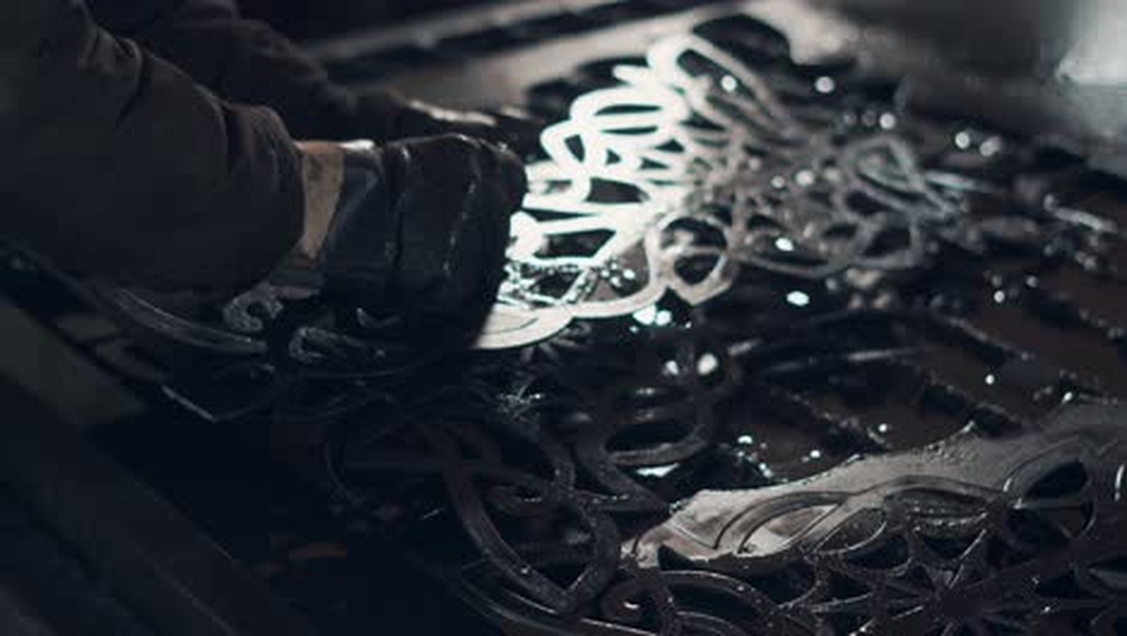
### What's the minimum gripper opening that fits around the black work glove seen at (420, 230)? Measure in m.
My estimate is 0.12 meters.

### From where this photo was taken, how far away is the black work glove seen at (420, 230)? Measure in m.
1.55 meters or so.

